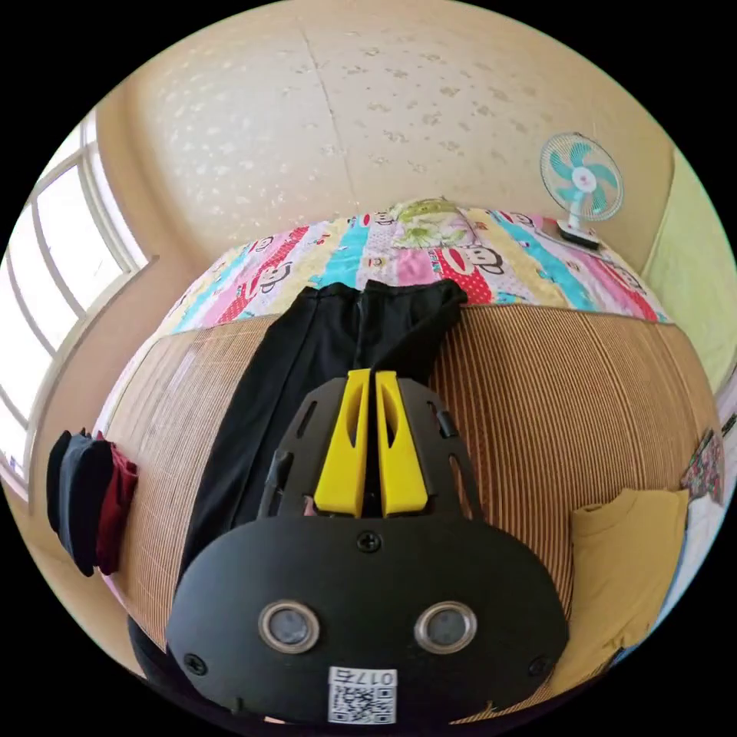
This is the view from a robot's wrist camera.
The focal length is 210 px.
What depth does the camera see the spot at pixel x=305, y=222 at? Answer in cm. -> 99.0cm.
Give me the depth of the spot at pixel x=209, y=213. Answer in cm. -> 89.5cm.
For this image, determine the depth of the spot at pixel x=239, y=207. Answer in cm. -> 90.0cm.
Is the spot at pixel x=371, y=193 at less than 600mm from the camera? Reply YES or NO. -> NO.
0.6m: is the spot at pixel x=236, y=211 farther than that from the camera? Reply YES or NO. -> YES.
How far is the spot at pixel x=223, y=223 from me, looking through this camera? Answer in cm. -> 96.3cm.
